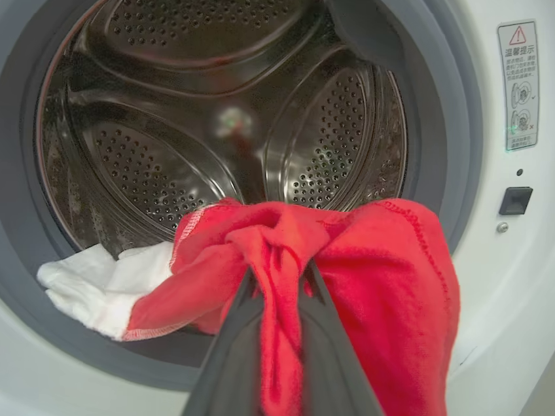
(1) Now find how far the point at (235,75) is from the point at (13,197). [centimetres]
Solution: About 37.2 centimetres.
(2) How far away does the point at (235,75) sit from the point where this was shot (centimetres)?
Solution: About 50.0 centimetres.
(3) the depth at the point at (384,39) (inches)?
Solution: That's 8.1 inches.
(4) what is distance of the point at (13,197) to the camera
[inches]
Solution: Looks like 8.0 inches.
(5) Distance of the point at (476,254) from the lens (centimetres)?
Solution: I'd say 24.5 centimetres.
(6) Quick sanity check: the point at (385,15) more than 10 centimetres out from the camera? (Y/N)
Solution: Y
